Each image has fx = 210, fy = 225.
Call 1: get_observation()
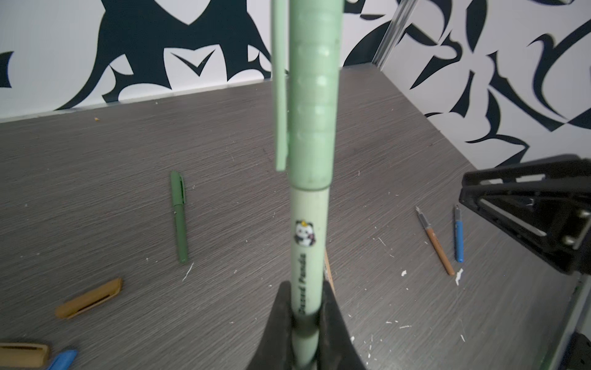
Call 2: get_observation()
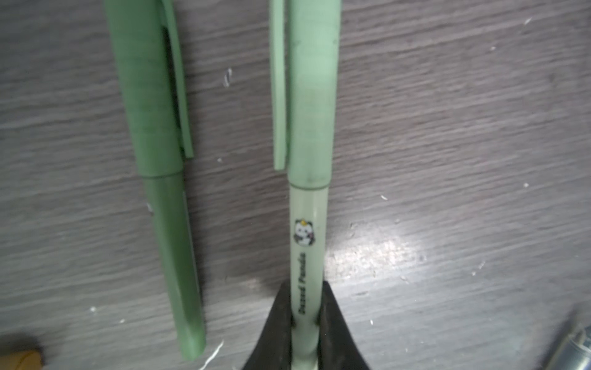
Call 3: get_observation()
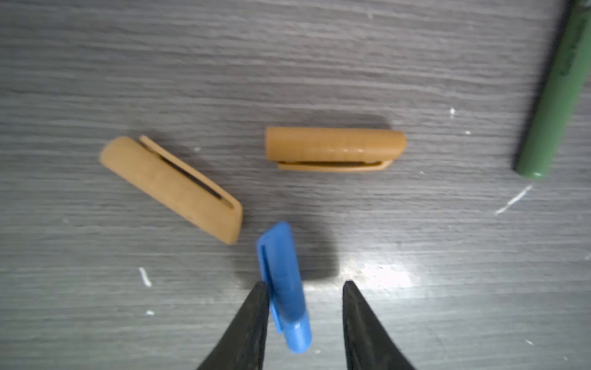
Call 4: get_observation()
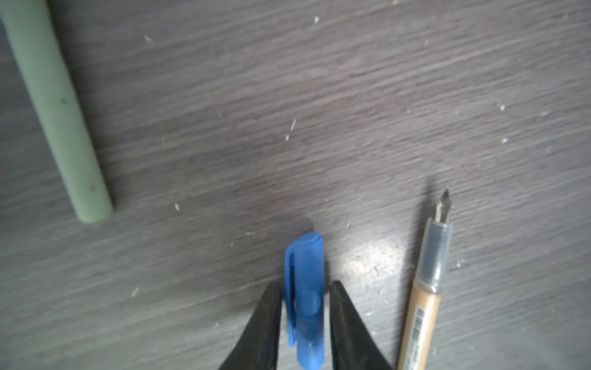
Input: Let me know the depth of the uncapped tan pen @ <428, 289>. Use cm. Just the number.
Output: 9.6
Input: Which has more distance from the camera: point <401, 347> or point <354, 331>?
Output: point <401, 347>
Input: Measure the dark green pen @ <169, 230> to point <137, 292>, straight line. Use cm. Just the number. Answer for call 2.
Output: 4.0
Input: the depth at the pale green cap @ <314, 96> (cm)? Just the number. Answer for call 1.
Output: 5.3
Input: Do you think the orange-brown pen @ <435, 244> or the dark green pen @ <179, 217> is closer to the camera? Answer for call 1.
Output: dark green pen
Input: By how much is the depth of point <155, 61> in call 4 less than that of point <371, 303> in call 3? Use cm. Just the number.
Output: 2.8
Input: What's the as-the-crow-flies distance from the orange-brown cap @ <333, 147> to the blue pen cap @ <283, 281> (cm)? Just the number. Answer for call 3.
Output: 5.8
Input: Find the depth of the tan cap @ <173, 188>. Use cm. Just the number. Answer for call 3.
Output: 8.2
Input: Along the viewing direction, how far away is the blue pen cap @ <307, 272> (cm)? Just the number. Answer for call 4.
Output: 8.8
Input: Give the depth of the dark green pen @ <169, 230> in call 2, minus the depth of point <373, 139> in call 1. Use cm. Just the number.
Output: -43.3
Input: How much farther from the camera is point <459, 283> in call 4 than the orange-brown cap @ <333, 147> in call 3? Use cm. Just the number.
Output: 2.2
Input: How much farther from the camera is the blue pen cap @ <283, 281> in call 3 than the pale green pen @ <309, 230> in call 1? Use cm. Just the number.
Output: 2.7
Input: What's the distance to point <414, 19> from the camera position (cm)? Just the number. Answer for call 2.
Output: 7.4
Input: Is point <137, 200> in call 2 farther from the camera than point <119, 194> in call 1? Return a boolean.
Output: False
